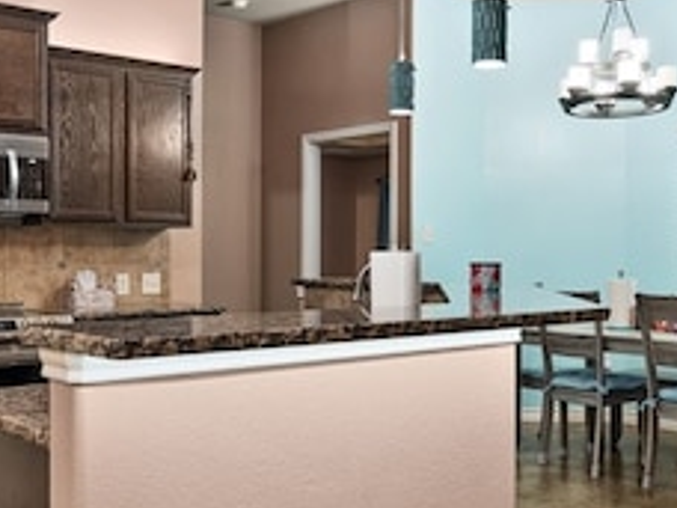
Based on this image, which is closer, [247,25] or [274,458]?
[274,458]

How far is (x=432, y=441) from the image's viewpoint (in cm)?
209

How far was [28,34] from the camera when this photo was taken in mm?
4844

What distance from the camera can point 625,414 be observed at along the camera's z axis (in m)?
6.86

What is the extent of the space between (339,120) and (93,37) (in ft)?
6.20

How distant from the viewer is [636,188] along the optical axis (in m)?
6.80

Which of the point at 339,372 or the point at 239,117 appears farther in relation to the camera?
the point at 239,117

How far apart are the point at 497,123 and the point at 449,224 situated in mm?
837

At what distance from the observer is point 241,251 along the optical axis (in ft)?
23.6

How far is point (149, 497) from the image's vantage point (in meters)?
1.62

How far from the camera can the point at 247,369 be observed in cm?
174

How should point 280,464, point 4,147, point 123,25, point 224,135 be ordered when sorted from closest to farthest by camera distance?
point 280,464, point 4,147, point 123,25, point 224,135

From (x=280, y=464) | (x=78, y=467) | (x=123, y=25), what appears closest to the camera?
(x=78, y=467)

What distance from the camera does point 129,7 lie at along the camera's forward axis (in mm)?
5675

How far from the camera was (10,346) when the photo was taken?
14.7 feet

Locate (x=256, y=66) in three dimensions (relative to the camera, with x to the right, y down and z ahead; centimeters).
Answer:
(-62, -142, 746)

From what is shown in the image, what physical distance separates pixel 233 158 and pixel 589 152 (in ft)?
8.47

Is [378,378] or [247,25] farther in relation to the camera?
[247,25]

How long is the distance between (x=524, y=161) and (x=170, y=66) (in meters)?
2.64

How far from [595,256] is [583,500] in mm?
2598

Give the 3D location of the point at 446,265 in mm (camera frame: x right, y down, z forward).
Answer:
(727, 81, 6491)

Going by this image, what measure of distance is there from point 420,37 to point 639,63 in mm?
2022

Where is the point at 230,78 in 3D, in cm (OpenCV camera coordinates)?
(-80, -131, 731)
